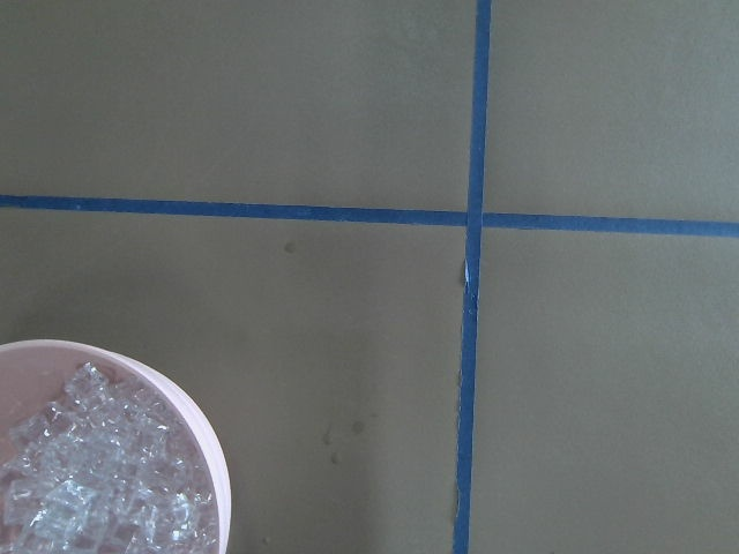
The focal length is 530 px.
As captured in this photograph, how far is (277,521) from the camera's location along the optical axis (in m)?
0.368

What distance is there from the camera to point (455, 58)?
0.386 metres

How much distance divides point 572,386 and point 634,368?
0.142ft

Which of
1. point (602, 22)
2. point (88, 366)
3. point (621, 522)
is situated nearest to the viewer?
point (88, 366)

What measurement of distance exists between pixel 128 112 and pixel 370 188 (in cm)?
19.1

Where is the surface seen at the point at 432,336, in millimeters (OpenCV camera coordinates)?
(43, 43, 371)

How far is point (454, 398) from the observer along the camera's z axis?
0.367 meters

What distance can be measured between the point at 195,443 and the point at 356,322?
136 mm

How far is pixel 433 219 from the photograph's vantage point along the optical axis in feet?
1.240

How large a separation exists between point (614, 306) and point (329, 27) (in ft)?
0.938

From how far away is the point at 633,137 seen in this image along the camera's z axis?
1.225 ft

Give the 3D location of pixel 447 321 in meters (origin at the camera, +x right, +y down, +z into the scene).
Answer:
(0.053, 0.032, 0.372)

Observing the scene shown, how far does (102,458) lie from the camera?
0.328 m

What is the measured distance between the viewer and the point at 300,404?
1.225 feet

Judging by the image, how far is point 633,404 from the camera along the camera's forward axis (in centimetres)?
35.9

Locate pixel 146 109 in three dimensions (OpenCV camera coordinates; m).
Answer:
(-0.168, -0.124, 0.399)

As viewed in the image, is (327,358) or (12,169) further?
(12,169)

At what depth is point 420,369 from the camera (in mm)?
370

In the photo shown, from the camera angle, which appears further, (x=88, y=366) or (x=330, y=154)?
(x=330, y=154)

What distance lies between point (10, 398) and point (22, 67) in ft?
0.825

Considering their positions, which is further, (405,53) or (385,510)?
(405,53)

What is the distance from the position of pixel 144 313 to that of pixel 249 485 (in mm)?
143

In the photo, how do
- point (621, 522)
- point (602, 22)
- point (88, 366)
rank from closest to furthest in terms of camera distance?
point (88, 366), point (621, 522), point (602, 22)
